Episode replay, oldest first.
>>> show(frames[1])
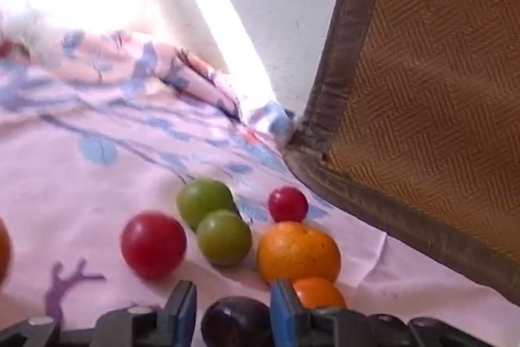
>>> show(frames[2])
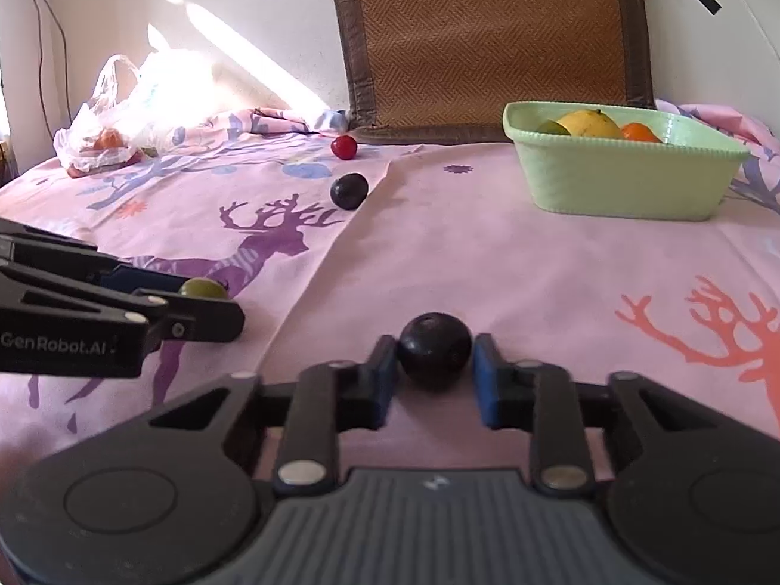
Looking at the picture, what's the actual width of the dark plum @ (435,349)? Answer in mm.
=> 24 mm
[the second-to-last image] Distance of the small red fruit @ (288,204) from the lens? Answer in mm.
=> 274 mm
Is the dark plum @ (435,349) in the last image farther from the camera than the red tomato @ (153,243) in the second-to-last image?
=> nope
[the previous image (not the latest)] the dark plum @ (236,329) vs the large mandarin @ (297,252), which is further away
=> the large mandarin
